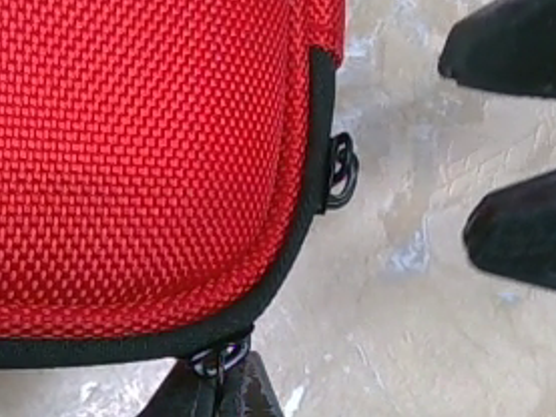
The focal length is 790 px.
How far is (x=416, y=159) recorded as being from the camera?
26.7 centimetres

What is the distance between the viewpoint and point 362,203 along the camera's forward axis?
0.253m

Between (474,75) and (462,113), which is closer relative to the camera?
(474,75)

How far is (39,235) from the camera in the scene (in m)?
0.102

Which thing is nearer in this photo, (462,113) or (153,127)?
(153,127)

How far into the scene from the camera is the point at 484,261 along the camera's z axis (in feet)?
0.394

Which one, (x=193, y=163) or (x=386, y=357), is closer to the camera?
(x=193, y=163)

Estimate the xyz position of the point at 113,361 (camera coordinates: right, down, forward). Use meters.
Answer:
(-0.023, 0.022, 0.109)

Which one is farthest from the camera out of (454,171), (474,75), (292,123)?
(454,171)

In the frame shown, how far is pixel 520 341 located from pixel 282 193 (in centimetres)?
18.8

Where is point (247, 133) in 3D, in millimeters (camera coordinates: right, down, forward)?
(-5, -11, 118)

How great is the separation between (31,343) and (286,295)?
5.36 inches

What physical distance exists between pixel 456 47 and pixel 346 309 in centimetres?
11.3

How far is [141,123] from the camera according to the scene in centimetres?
10.9

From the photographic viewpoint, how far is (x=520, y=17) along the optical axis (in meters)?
0.145

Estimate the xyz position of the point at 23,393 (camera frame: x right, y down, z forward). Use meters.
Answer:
(-0.063, 0.046, 0.191)

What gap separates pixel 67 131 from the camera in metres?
0.105

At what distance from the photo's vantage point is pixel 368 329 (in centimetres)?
24.8

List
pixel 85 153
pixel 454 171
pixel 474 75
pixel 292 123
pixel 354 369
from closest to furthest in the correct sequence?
pixel 85 153
pixel 292 123
pixel 474 75
pixel 354 369
pixel 454 171

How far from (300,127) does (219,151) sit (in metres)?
0.018

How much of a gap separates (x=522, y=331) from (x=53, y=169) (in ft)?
0.726

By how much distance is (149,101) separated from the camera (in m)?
0.110

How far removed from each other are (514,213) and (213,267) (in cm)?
4.5
